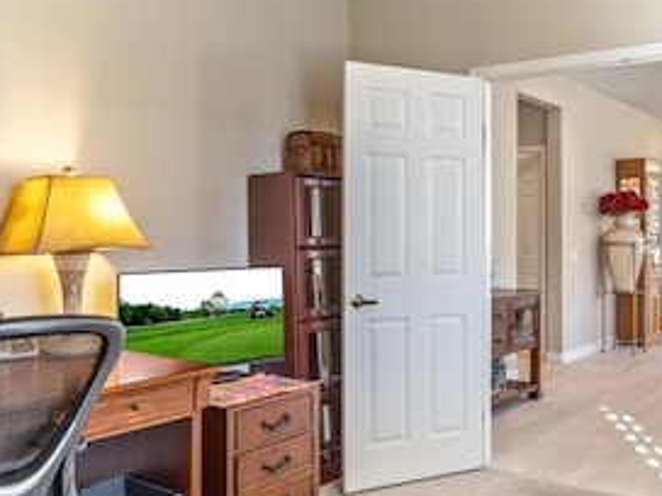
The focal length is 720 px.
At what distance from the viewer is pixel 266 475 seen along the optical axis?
2885 millimetres

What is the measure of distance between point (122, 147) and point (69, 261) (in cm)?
69

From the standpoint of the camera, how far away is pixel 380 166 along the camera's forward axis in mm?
3579

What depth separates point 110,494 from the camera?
9.25 ft

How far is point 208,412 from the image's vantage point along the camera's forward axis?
9.32 feet

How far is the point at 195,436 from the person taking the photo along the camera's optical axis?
104 inches

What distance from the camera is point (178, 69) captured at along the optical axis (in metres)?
3.54

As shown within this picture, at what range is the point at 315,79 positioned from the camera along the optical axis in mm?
4194

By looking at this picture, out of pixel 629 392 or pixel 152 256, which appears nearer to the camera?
pixel 152 256

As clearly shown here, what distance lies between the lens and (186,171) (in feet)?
11.7

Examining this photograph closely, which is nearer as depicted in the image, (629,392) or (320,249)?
(320,249)

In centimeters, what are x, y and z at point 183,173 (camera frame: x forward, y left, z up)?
(355, 67, 35)

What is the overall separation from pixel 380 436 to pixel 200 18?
223cm

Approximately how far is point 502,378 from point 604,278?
3125 mm

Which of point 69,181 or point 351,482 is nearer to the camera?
point 69,181

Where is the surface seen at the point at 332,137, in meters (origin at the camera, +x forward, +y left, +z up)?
(3.89, -0.03, 0.60)

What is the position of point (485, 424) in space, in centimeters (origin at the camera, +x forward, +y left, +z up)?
(384, -85, -95)

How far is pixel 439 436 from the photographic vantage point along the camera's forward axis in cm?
373

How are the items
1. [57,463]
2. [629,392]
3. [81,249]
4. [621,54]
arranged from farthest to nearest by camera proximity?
[629,392], [621,54], [81,249], [57,463]

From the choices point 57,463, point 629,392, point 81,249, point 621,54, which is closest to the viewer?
point 57,463

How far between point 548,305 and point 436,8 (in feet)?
12.0

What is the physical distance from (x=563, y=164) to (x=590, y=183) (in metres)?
0.72

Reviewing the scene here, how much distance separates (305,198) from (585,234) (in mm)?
4460
